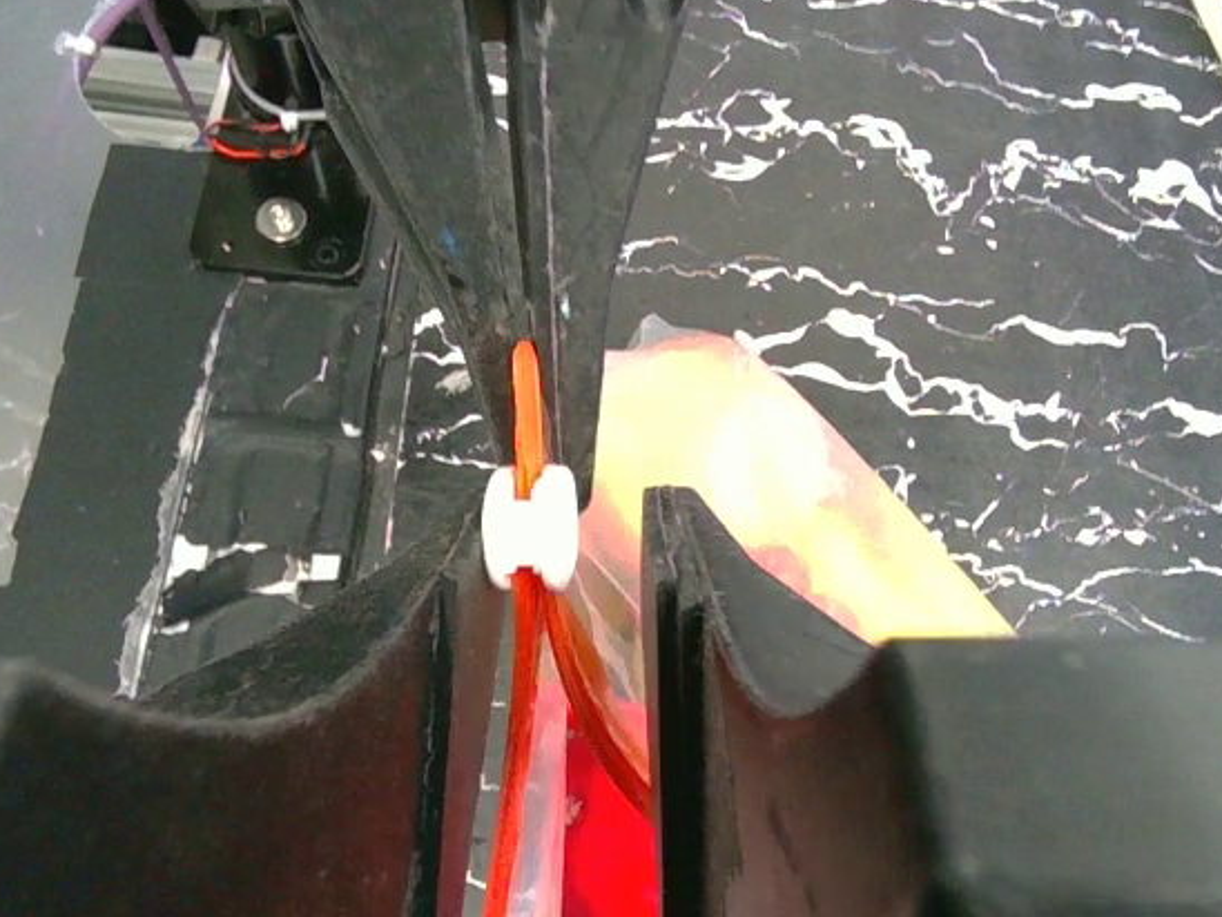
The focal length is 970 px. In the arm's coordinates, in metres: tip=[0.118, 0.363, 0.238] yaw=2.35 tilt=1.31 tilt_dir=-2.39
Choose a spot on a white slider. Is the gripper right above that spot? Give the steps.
White slider: pixel (529, 527)
Spot straight below the gripper: (572, 502)
Offset right in the image ≈ -0.008 m
Offset up in the image ≈ -0.011 m
Image right, in the arm's axes = (cos(yaw), sin(yaw)) = (cos(2.35), sin(2.35)) = (-0.703, 0.711)
Image up, in the arm's axes = (-sin(yaw), cos(yaw)) = (-0.711, -0.703)
Move = offset right × image right + offset up × image up = -0.008 × (-0.703, 0.711) + (-0.011) × (-0.711, -0.703) = (0.013, 0.002) m
Target = tip + move = (0.118, 0.363) + (0.013, 0.002) = (0.131, 0.365) m
Distance to move = √(0.013² + 0.002²) = 0.013 m
Lined up (within 0.02 m)? 0.013 < 0.02, so yes
